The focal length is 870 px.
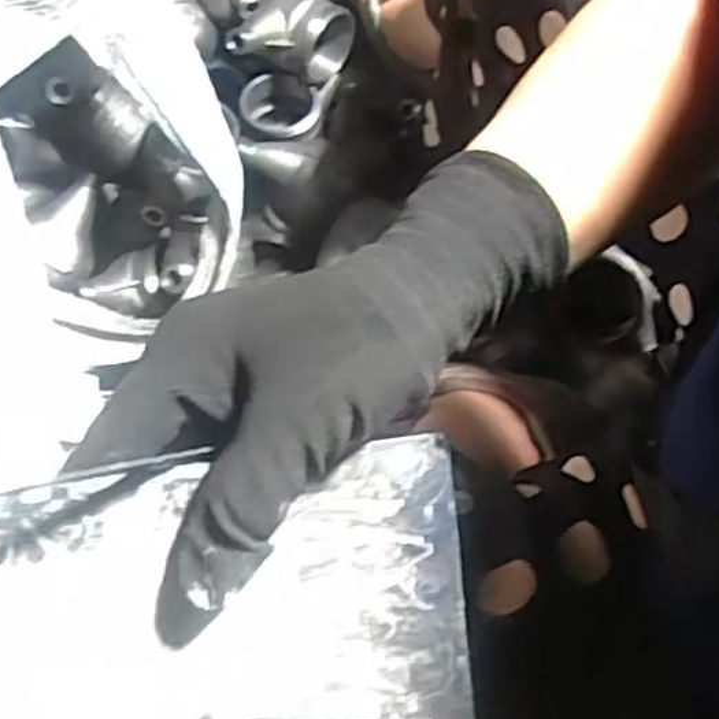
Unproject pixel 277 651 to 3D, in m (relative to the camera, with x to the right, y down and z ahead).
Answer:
(-0.026, 0.088, 0.286)

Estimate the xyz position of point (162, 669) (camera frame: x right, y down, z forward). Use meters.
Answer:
(-0.060, 0.091, 0.278)

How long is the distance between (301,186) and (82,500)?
1.915ft

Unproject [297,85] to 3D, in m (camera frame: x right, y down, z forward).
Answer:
(-0.066, -0.292, 0.889)

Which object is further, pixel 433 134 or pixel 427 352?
pixel 433 134

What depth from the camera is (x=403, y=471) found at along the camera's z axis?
28.8cm

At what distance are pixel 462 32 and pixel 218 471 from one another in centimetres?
44.7

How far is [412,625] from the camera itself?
294 mm

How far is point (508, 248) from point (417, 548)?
10.1cm

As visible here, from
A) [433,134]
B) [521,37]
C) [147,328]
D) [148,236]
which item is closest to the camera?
[521,37]

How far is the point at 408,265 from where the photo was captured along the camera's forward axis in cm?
27.5

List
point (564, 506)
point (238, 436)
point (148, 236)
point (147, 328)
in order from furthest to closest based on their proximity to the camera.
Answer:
point (148, 236) → point (147, 328) → point (564, 506) → point (238, 436)

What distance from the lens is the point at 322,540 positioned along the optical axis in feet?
0.934

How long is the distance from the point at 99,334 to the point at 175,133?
0.198 m

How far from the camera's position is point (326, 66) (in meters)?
0.874

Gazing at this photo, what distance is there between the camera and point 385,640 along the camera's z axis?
0.293 m

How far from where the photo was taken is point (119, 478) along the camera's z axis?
0.267m

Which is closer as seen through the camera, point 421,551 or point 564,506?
point 421,551

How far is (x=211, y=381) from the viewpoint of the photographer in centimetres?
26.7

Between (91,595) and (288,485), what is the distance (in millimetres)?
69

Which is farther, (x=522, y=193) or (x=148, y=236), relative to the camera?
(x=148, y=236)

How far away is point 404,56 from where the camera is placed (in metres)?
0.859

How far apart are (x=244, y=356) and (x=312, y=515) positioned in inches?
2.24
